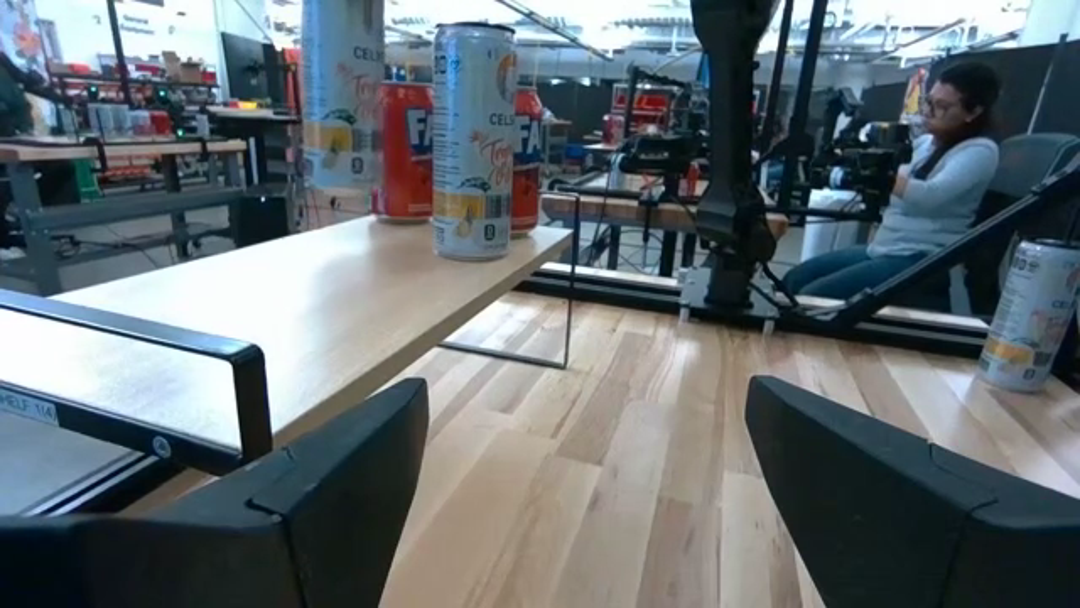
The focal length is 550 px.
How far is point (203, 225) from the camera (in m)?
3.708
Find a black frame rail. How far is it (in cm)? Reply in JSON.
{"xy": [31, 404], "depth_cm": 19.1}
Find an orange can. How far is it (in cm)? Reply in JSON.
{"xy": [527, 210], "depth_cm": 47.1}
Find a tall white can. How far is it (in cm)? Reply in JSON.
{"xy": [328, 134], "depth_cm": 38.7}
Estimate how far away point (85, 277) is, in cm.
303.8
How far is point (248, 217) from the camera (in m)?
3.251
